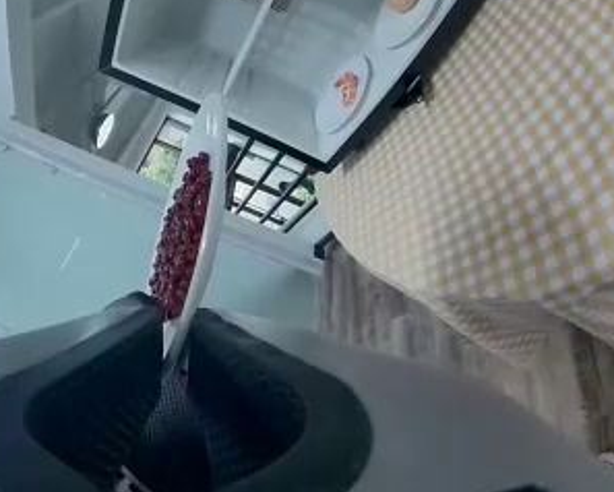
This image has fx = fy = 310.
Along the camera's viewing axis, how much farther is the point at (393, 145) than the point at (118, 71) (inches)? 5.2 inches
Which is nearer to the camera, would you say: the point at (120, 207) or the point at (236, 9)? the point at (236, 9)
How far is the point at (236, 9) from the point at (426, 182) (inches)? 18.3 inches
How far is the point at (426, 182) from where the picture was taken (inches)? 17.3 inches
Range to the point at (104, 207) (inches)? 55.1 inches
